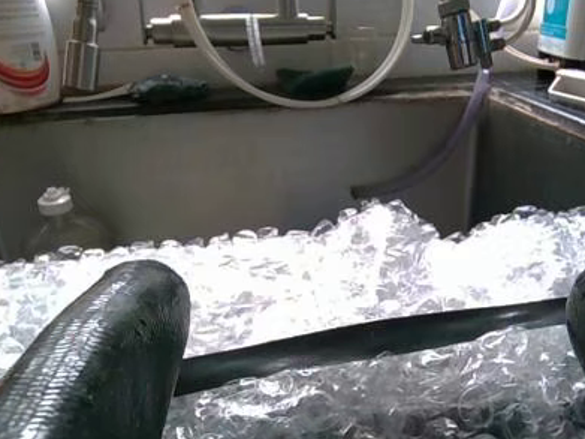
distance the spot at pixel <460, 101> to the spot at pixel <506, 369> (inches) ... 20.6
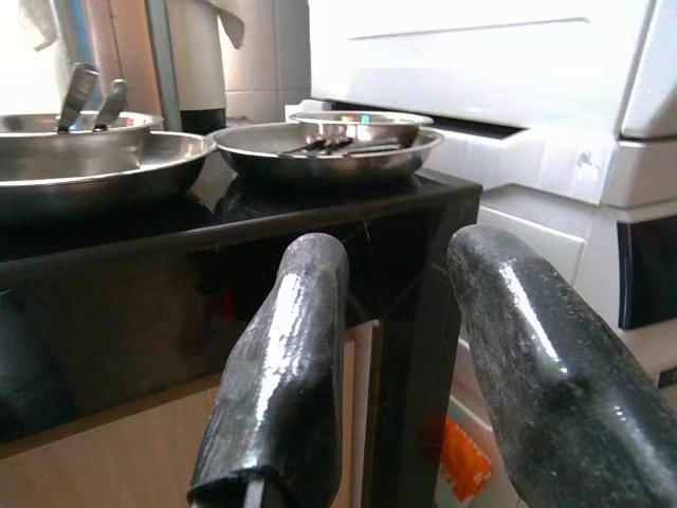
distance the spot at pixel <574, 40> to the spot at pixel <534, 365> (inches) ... 13.2
